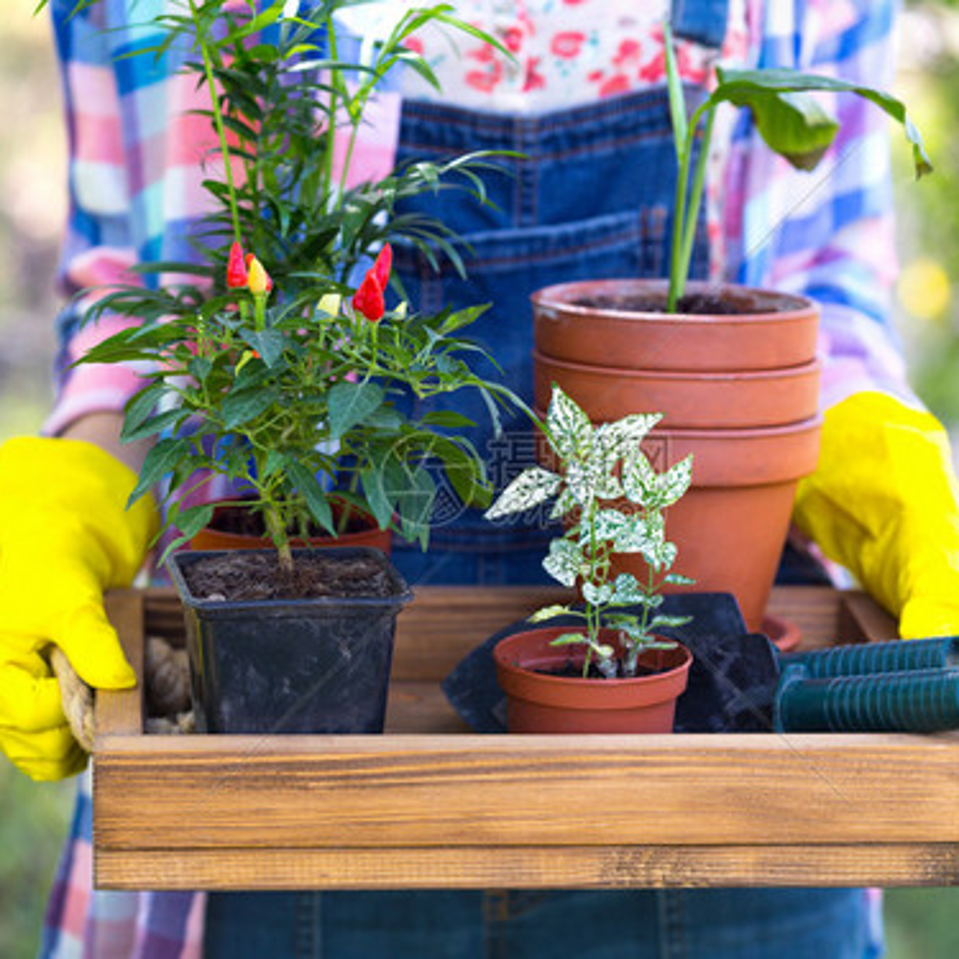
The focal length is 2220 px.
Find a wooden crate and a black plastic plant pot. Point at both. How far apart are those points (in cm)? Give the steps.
Wooden crate: pixel (525, 788), depth: about 98.7 cm
Black plastic plant pot: pixel (290, 655), depth: about 100.7 cm
Gap in the image plane: about 12.1 cm
Depth gap = 100.7 - 98.7 = 2.0 cm
Distance = sqrt(gap in the image plane^2 + depth gap^2) = sqrt(12.1^2 + 2.0^2) = 12.3 cm
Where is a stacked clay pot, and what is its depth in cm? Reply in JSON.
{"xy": [701, 405], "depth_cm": 110.3}
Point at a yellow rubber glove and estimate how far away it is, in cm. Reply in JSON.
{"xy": [916, 535], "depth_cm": 118.6}
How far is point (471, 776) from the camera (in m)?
0.986
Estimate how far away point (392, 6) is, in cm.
119.7
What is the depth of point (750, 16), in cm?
131.1
